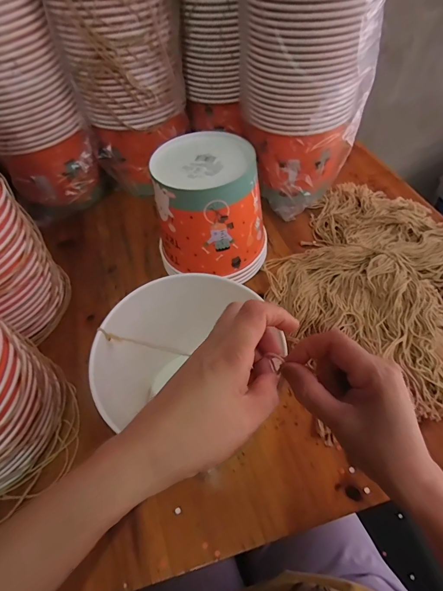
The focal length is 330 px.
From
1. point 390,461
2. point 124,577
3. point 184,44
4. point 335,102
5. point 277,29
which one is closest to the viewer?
point 390,461

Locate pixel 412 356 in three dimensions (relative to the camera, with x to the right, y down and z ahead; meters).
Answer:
(0.214, 0.069, 0.376)

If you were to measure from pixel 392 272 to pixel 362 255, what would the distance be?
1.94 inches

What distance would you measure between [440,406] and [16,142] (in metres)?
0.643

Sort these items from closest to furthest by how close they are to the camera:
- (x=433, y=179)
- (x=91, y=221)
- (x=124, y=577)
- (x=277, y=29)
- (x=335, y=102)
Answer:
1. (x=124, y=577)
2. (x=277, y=29)
3. (x=335, y=102)
4. (x=91, y=221)
5. (x=433, y=179)

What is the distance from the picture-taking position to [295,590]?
1.156 feet

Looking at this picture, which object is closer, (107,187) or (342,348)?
(342,348)

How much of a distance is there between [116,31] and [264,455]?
1.780 ft

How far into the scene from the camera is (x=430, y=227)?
485 millimetres

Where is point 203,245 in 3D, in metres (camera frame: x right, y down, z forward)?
(-0.023, -0.063, 0.427)

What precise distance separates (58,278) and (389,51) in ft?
3.658

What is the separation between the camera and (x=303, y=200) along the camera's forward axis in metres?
0.559

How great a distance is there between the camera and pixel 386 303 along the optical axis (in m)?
0.403

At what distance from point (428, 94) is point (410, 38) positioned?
0.198 metres

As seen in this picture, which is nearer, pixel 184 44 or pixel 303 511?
pixel 303 511

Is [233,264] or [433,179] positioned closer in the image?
[233,264]

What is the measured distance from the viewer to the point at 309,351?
250 millimetres

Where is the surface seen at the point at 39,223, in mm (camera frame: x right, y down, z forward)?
(-311, -122, 571)

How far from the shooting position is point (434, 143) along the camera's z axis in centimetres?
120.5

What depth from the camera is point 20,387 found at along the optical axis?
1.078 ft

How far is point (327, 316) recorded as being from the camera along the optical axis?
0.409 meters

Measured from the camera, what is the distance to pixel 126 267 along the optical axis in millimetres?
527

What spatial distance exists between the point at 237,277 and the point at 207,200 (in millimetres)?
129
